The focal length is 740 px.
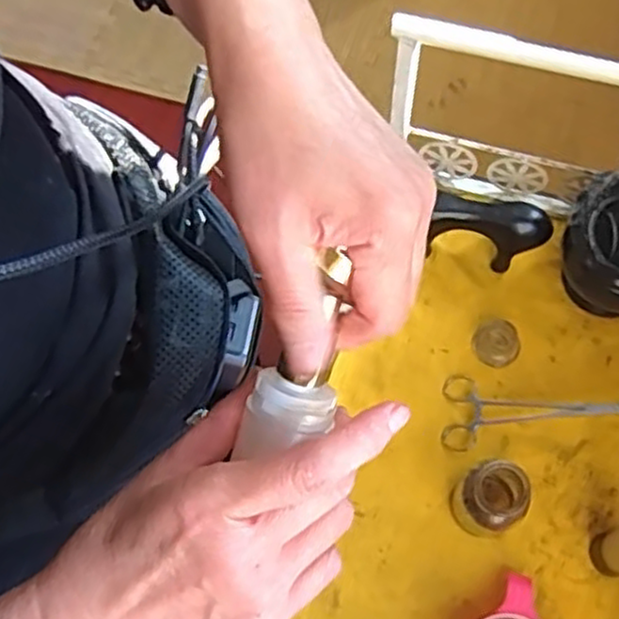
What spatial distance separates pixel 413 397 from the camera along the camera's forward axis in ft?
2.220

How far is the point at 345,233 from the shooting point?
26.9cm

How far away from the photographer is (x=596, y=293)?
645 millimetres

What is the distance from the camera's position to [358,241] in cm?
26.9

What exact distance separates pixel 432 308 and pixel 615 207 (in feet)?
0.617

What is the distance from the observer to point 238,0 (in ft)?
0.865

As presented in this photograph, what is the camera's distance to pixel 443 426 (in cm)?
66.0

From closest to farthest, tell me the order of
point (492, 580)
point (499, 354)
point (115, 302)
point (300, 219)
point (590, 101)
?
1. point (300, 219)
2. point (115, 302)
3. point (492, 580)
4. point (499, 354)
5. point (590, 101)

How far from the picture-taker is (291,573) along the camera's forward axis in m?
0.284

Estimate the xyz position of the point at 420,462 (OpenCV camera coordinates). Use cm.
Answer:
(10.0, 13.7, 65.3)

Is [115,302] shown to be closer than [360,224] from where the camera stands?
No

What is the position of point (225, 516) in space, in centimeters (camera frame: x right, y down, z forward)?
(-3.0, 7.5, 26.4)

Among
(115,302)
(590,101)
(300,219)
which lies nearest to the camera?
(300,219)

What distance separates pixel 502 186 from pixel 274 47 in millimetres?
512

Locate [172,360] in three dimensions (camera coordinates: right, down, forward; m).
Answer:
(-0.073, 0.028, 0.401)

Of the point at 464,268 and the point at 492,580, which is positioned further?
the point at 464,268

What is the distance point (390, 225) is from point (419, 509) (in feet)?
1.420

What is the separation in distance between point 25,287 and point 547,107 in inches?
56.40

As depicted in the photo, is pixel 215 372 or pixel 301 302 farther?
pixel 215 372

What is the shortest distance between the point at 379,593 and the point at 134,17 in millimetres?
666

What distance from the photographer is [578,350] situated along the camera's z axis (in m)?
0.683

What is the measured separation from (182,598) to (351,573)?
376 mm

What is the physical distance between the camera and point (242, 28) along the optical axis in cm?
26.3
